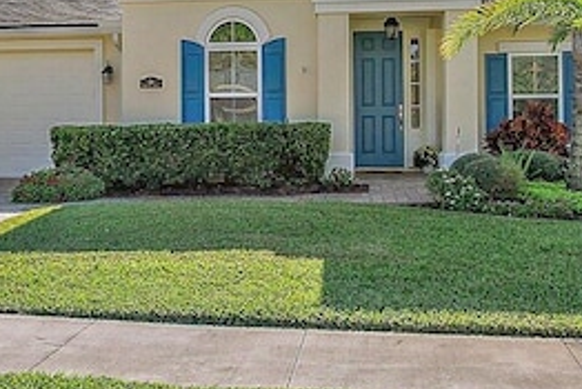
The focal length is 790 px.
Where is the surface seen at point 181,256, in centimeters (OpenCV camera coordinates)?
(-112, 62, 799)

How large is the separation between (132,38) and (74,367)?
1033cm

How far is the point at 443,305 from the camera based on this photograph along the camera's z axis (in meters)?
6.26

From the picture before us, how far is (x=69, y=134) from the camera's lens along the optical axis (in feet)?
43.5

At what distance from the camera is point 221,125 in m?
13.0

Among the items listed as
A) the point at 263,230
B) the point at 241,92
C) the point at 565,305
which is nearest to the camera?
the point at 565,305

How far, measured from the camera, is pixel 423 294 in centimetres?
658

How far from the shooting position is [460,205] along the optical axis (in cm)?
1092

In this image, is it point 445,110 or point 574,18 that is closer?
point 574,18

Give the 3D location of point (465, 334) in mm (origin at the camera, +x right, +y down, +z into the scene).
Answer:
(1216, 967, 5670)

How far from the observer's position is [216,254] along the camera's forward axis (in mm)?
8092

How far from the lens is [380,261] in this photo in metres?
7.70

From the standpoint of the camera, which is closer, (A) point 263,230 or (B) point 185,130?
(A) point 263,230

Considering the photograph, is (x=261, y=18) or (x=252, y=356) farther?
(x=261, y=18)

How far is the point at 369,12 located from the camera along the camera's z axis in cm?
1381

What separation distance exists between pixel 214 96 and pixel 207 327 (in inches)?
356

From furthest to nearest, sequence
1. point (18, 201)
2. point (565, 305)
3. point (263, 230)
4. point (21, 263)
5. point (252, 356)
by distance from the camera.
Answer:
point (18, 201), point (263, 230), point (21, 263), point (565, 305), point (252, 356)

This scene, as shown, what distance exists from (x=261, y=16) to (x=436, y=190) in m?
5.06

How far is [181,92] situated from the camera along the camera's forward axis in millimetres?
14310

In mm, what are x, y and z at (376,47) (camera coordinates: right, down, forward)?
(1659, -2878, 15212)

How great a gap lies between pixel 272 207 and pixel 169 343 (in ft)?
17.2

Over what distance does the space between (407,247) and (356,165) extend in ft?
24.1

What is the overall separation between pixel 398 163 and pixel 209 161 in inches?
169
